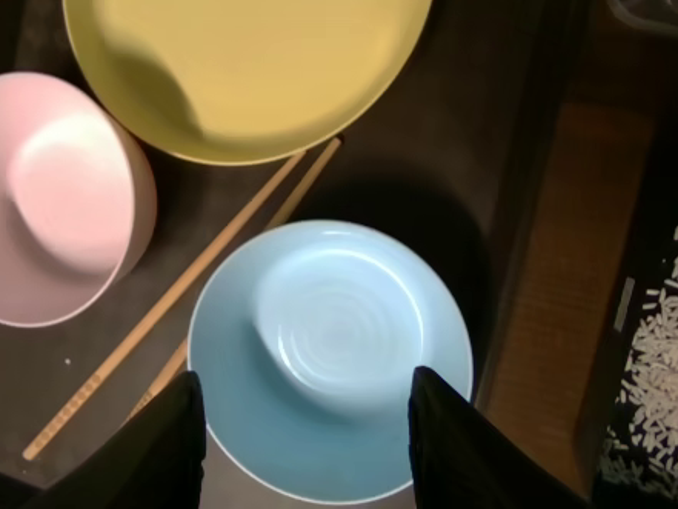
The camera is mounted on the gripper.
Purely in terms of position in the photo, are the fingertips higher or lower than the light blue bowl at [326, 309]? Lower
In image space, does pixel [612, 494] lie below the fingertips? Yes
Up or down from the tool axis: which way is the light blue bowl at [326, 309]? Down
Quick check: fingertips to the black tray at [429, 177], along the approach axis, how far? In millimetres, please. 159 millimeters
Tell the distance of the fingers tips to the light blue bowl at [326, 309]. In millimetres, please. 159 millimeters
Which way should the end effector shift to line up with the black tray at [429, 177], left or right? Right
